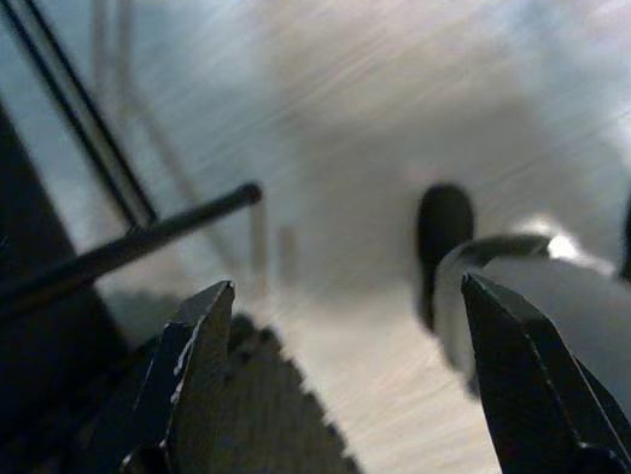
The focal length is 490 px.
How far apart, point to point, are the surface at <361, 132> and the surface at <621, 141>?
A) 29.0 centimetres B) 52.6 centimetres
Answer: A
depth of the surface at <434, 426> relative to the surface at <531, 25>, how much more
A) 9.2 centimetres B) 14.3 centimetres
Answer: A
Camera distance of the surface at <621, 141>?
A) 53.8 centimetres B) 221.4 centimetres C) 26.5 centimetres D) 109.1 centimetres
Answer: A
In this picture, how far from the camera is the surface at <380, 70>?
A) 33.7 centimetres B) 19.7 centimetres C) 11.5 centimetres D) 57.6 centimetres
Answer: D
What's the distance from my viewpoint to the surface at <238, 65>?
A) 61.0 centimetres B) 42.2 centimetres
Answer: A
